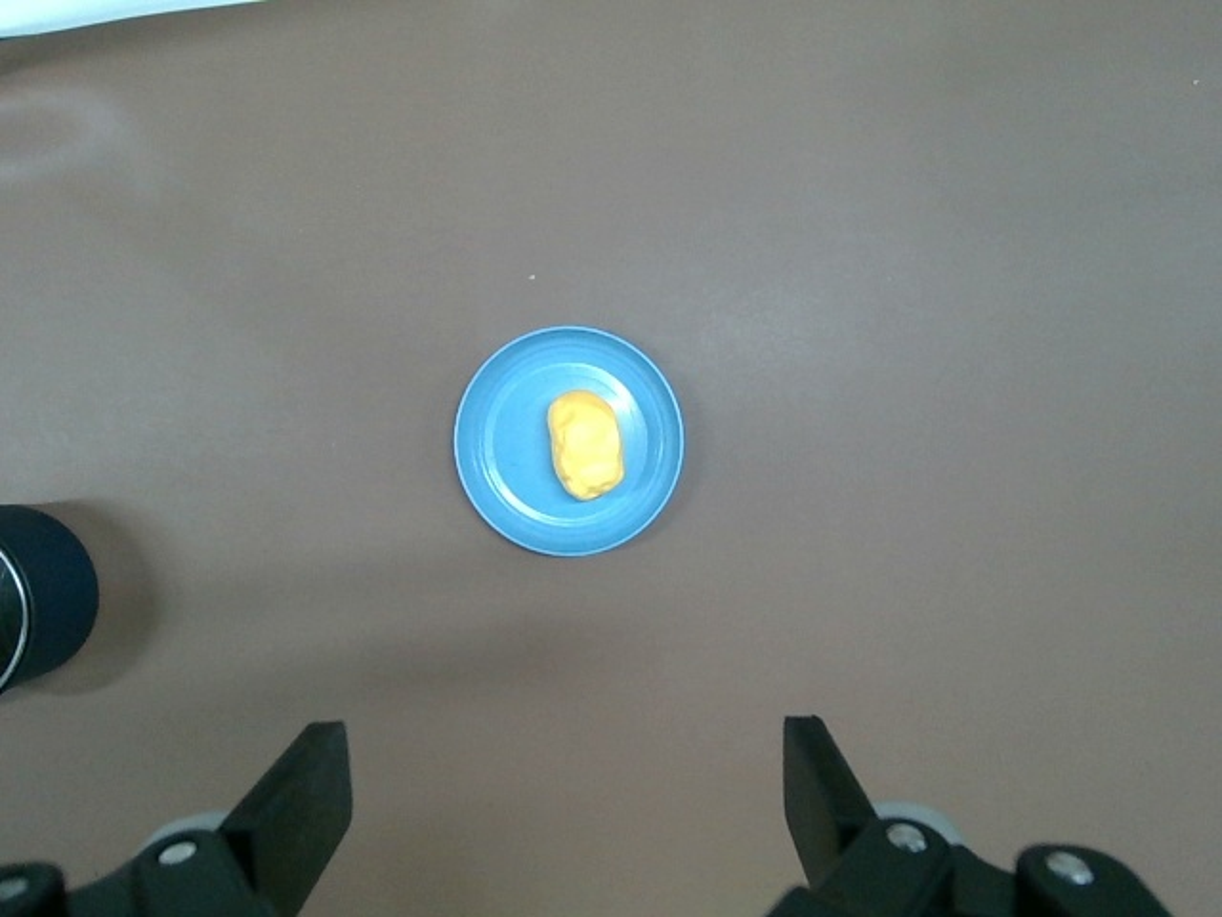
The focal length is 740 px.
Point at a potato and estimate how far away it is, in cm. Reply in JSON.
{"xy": [585, 444], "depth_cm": 60.5}
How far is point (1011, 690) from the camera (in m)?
0.664
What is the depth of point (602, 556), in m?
0.662
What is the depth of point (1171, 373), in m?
0.648
